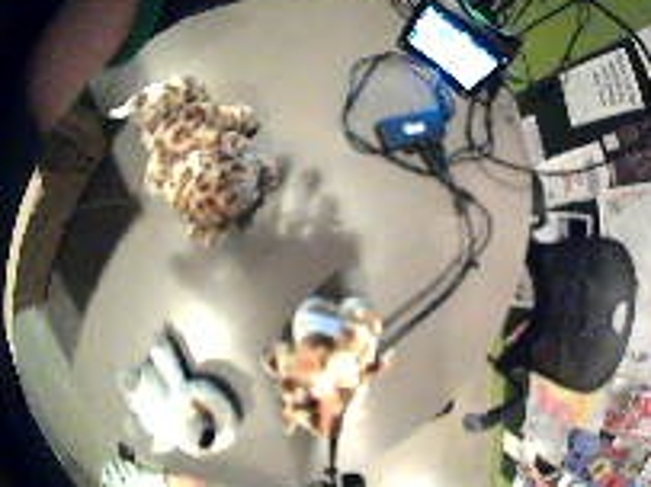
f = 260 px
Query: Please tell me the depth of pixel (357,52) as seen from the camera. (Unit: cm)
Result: 27.7 centimetres
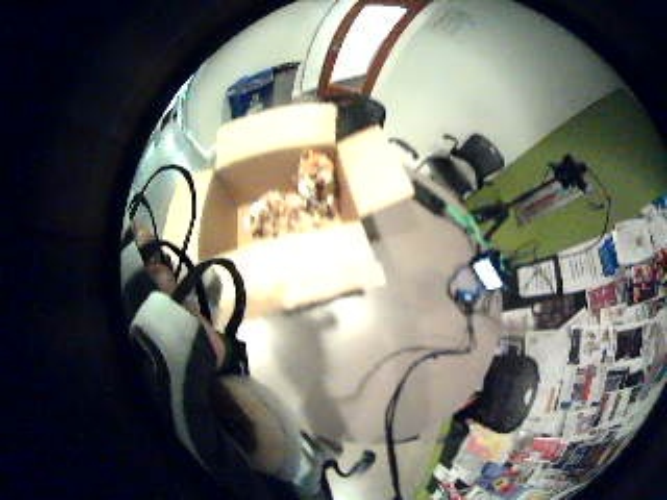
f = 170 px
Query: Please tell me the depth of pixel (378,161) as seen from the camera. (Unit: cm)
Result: 26.6 centimetres
